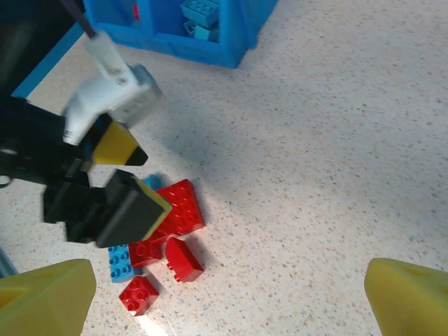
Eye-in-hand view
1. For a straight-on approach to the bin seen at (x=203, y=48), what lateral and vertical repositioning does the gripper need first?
left: 0.034 meters; up: 0.057 meters
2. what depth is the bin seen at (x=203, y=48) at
approximately 0.389 meters
